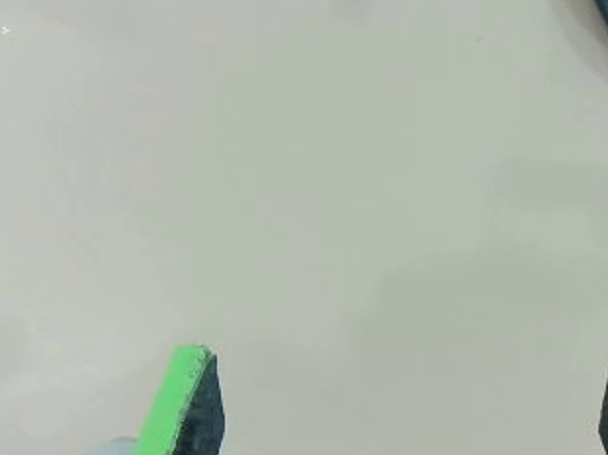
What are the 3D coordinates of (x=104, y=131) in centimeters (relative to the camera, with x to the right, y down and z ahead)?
(-8.0, -3.7, 27.2)

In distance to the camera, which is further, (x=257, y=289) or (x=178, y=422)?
(x=257, y=289)

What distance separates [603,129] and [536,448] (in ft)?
0.52

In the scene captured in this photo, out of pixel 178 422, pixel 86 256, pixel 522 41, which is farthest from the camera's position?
pixel 86 256

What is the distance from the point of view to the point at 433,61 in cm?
26.4

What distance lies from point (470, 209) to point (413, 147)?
0.117 ft

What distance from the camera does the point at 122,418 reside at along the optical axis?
31.2cm

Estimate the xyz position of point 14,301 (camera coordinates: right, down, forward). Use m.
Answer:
(-0.128, 0.033, 0.294)

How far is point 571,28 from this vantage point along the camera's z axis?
0.851 ft

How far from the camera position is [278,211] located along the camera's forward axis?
283 mm

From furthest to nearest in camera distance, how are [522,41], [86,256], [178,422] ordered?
[86,256], [522,41], [178,422]

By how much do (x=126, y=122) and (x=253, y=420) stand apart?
5.59 inches

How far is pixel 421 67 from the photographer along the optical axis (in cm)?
26.5

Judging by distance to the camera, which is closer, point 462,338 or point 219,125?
point 219,125

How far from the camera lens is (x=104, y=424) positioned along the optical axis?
31.3 centimetres

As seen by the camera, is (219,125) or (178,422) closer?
(178,422)

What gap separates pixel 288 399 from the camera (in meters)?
0.31

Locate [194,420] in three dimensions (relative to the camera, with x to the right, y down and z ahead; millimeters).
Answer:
(-19, 33, 116)

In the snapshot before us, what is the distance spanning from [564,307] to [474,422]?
6.9 centimetres

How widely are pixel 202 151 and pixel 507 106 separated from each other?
4.79 inches

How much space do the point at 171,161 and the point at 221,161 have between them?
0.02m

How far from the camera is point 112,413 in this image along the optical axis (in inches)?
12.24

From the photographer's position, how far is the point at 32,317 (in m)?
0.30
